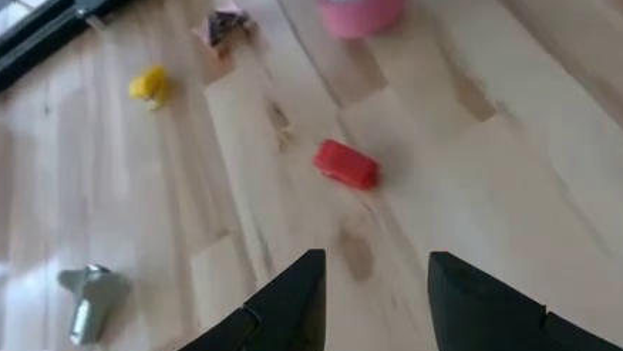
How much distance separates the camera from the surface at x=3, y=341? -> about 0.368 m
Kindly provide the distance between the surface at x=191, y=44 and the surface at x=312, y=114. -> about 0.172 m
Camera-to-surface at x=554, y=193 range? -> about 0.231 m
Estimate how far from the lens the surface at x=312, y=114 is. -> about 0.331 m
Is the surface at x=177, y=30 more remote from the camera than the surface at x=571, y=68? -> yes
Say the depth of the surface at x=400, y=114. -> about 0.297 m
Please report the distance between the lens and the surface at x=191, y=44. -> about 0.438 m
